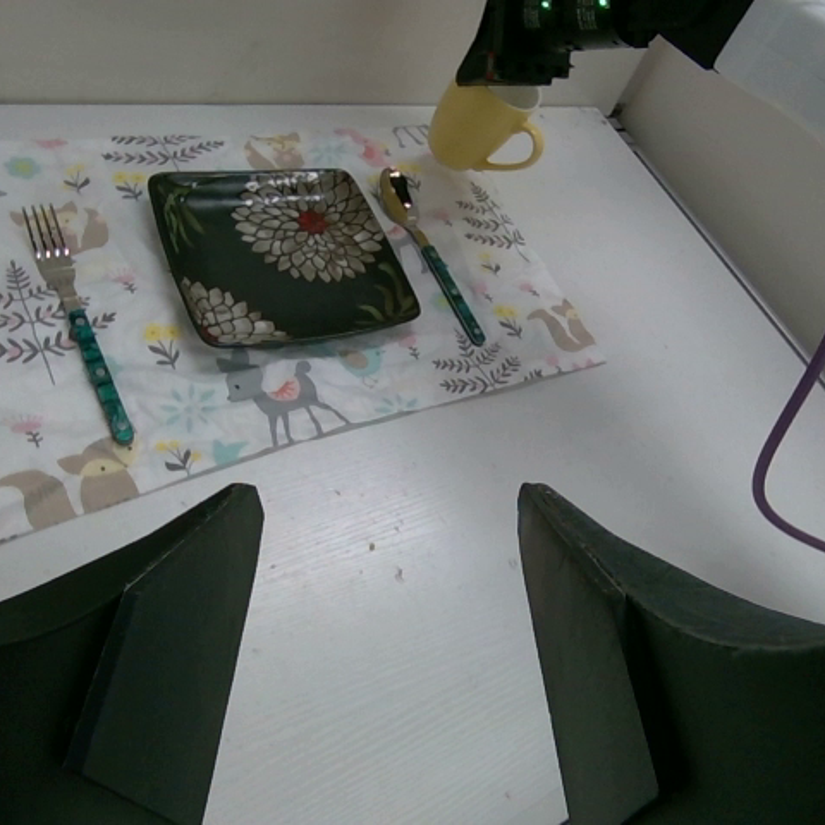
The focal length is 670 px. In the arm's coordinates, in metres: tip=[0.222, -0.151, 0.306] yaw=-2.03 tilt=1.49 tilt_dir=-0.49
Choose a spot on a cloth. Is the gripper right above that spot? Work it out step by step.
Cloth: pixel (26, 459)
Where the gripper would land: (252, 733)
Offset right in the image ≈ -0.163 m
Offset up in the image ≈ 0.154 m
Image right, in the arm's axes = (cos(yaw), sin(yaw)) = (cos(-2.03), sin(-2.03)) = (-0.443, -0.896)
Image up, in the arm's axes = (-sin(yaw), cos(yaw)) = (0.896, -0.443)
Move = offset right · image right + offset up · image up = -0.163 · (-0.443, -0.896) + 0.154 · (0.896, -0.443) = (0.210, 0.078) m
New position = tip + move = (0.222, -0.151) + (0.210, 0.078) = (0.432, -0.073) m
Length of the move = √(0.210² + 0.078²) = 0.224 m
Lined up (within 0.02 m)? 0.224 ≥ 0.02, so no
